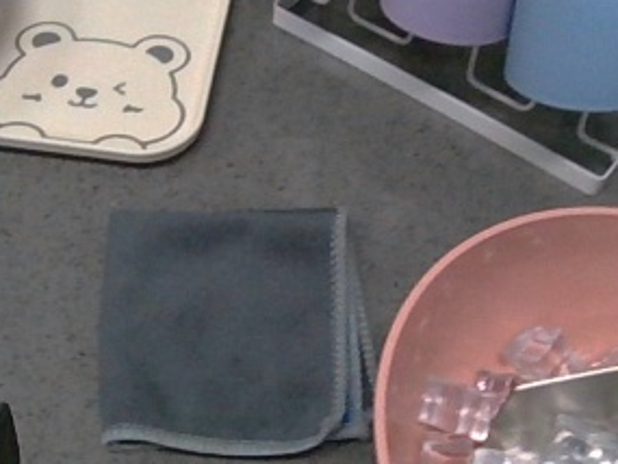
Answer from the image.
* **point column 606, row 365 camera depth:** 36.8 cm
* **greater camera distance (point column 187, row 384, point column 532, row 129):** point column 532, row 129
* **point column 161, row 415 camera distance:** 36.7 cm
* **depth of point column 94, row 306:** 40.7 cm
